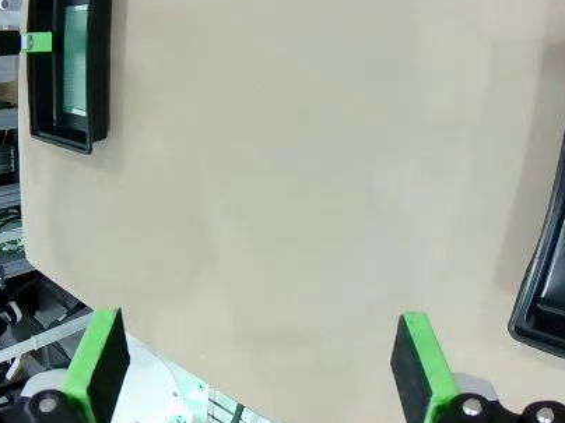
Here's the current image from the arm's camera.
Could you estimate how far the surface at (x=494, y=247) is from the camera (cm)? The depth is 29.5 centimeters.
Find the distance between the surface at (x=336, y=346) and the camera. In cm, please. It's 37.9 centimeters away.
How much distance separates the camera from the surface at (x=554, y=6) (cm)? It's about 24.1 centimeters away.
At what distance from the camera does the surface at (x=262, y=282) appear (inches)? 16.1 inches, roughly.
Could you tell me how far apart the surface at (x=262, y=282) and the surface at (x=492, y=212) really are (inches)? Approximately 7.7 inches.
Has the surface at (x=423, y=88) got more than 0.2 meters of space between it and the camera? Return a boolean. true
